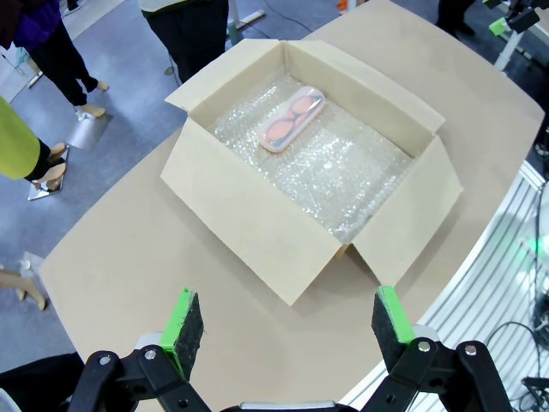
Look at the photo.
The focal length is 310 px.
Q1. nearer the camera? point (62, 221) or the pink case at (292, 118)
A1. pink case at (292, 118)

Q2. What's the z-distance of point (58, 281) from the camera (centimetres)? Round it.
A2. 54

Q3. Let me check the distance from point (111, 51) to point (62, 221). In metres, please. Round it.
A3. 1.50

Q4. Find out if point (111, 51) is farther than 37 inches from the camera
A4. Yes

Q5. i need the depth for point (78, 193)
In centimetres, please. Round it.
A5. 166

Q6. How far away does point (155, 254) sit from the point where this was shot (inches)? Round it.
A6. 21

